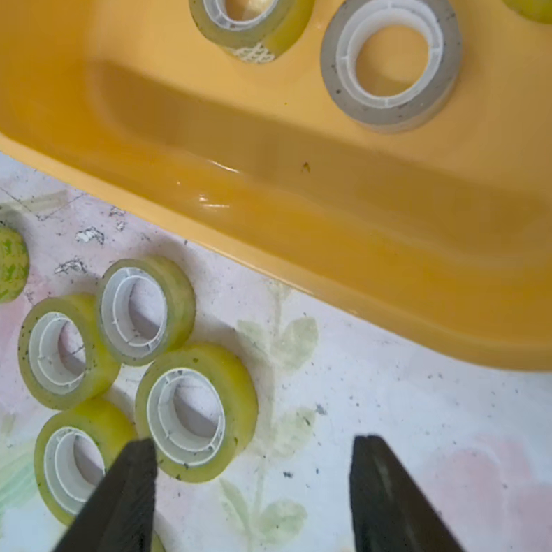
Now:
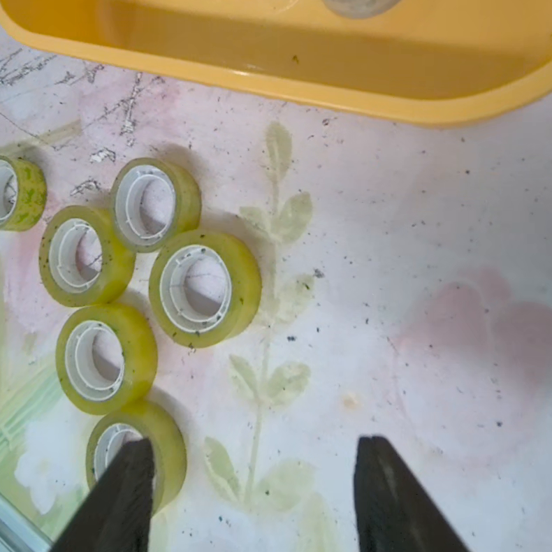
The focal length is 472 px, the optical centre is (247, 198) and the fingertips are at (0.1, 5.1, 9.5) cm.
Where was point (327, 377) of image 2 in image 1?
[324, 524]
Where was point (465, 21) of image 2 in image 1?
[504, 155]
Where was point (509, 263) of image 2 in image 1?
[533, 439]
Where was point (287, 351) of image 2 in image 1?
[283, 488]
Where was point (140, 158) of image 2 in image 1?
[129, 253]
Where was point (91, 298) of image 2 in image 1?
[72, 402]
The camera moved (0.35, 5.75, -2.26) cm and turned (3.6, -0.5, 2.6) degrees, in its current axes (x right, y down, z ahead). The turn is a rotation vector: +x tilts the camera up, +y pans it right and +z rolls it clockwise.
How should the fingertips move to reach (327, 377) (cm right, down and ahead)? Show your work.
Same point in image 1: (324, 524)
Lens distortion: small
With the camera's turn undone = (324, 524) rotated by (-3.6, 0.5, -2.6) degrees = (348, 566)
Parallax in y = 566 - 377 = 189 px
Pixels from centre = 566 - 198 = 368 px
Depth = (focal length * move down - pixels from centre * move ahead) / parallax = (472 * 5.75 - 368 * (-2.26)) / 189 = (2714 - (-831.68)) / 189 = 3545.68 / 189 = 18.8 cm
Right of the camera ~ 3.2 cm
Down from the camera ~ 6.6 cm
Offset = (right, down, depth) - fingertips = (3.2, 6.6, 18.8) - (0.1, 5.1, 9.5) = (3.1, 1.5, 9.3) cm
Is that point where the fingertips would close? no
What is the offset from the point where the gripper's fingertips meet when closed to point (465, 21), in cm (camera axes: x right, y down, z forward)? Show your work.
Same point in image 1: (504, 155)
Lens distortion: small
With the camera's turn undone = (504, 155) rotated by (-3.6, 0.5, -2.6) degrees = (507, 173)
Parallax in y = 173 - 21 = 152 px
Pixels from centre = 173 - 198 = -25 px
Depth = (focal length * move down - pixels from centre * move ahead) / parallax = (472 * 5.75 - (-25) * (-2.26)) / 152 = (2714 - 56.5) / 152 = 2657.5 / 152 = 17.5 cm
Right of the camera ~ 8.0 cm
Down from the camera ~ -6.1 cm
Offset = (right, down, depth) - fingertips = (8.0, -6.1, 17.5) - (0.1, 5.1, 9.5) = (7.9, -11.2, 8.0) cm
Is that point where the fingertips would close? no
